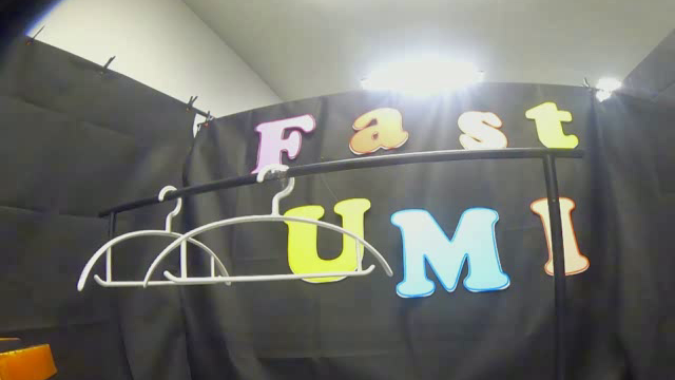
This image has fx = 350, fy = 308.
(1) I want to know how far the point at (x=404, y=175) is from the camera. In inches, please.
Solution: Estimated at 46.2 in.
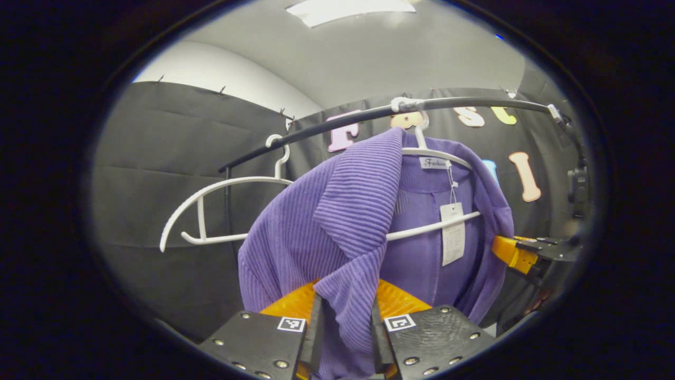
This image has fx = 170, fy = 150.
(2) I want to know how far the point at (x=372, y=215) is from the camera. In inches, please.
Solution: Estimated at 4.1 in.
